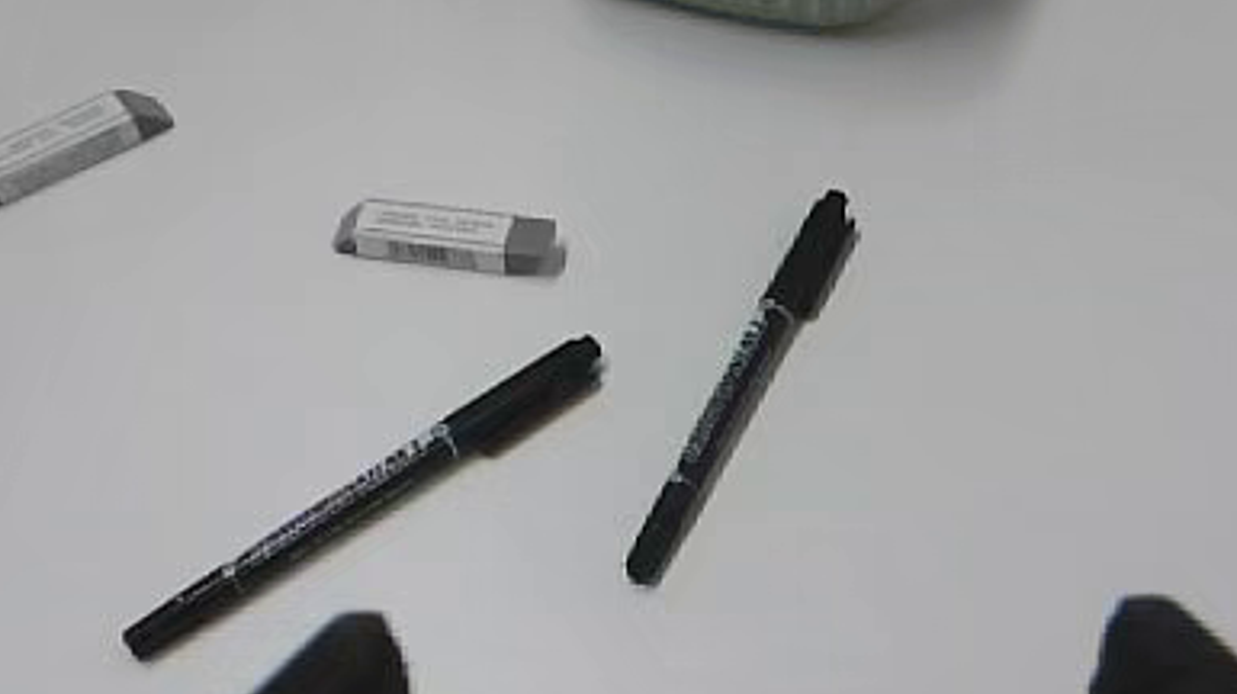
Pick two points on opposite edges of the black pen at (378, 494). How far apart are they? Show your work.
Real size ≈ 13.6 cm
Edge pixels: (134, 651), (600, 354)
Apparent size = sqrt((600 - 134)^2 + (651 - 354)^2) = 553 px
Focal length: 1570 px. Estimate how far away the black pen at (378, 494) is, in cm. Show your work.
Distance = focal length * real size / apparent size = 1570 * 13.6 / 553 = 38.6 cm
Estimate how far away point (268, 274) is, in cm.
45.3
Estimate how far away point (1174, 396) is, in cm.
42.5
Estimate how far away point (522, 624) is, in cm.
38.3
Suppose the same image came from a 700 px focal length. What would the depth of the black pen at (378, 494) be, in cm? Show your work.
Distance = focal length * real size / apparent size = 700 * 13.6 / 553 = 17.2 cm
